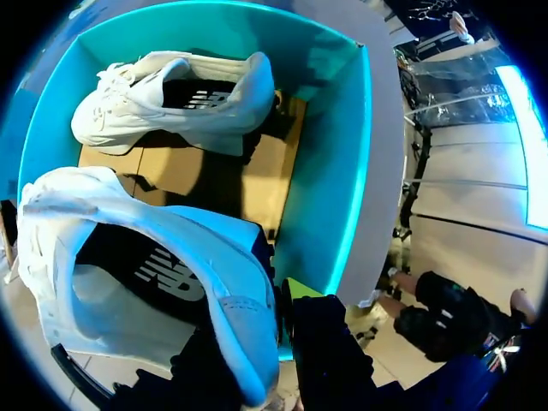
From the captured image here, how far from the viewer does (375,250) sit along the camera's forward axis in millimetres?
300

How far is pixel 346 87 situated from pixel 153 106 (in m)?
0.170

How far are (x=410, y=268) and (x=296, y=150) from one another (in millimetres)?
1781

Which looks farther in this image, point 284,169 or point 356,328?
point 356,328

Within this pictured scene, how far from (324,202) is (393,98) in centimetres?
36.3

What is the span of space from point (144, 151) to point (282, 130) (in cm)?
19.3

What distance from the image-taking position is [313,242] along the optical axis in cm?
14.8

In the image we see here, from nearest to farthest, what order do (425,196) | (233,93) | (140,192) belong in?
(233,93) < (140,192) < (425,196)

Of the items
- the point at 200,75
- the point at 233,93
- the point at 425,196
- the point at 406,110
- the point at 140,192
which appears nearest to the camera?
the point at 233,93

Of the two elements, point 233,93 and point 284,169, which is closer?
point 233,93

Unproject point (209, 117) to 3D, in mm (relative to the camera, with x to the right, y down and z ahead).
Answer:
(-52, -76, 129)

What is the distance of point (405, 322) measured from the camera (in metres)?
0.682

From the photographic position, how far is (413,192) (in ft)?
3.949

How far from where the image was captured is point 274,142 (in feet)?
0.755

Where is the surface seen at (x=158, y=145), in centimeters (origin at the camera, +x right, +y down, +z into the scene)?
(-15.1, -8.6, 19.5)

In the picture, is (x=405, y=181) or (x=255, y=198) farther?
(x=405, y=181)

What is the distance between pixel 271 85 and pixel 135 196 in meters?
0.215

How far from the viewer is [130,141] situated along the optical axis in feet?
0.574

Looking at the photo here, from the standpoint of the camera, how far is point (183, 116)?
0.402 ft

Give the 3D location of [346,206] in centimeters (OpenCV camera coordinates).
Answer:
(5.0, -0.2, 11.6)

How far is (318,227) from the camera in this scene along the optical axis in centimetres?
14.6

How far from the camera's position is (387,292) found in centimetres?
136.5

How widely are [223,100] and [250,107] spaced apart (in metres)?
0.067
